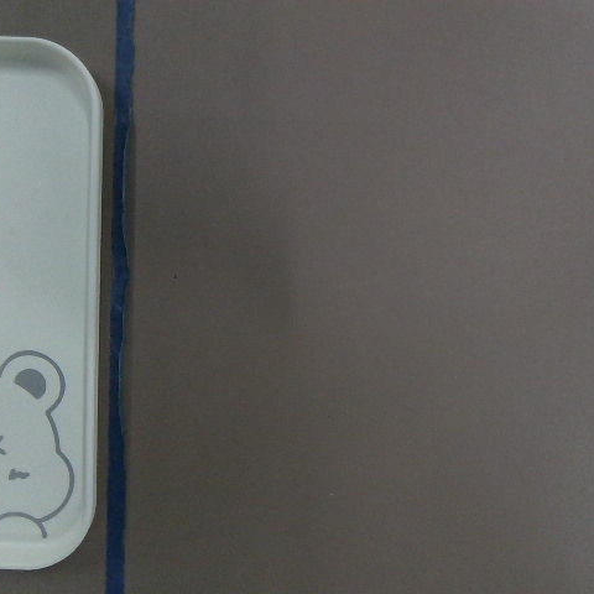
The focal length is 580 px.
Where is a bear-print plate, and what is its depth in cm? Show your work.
Pixel: (34, 248)
Endpoints: (37, 38), (37, 568)
Apparent span = 568 − 38 = 530 px
Physical span ≈ 27.0 cm
Distance from the camera = focal length × physical span / apparent span = 580 × 27.0 / 530 = 29.5 cm
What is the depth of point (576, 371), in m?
0.313
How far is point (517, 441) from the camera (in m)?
0.314
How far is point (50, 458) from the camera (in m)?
0.303
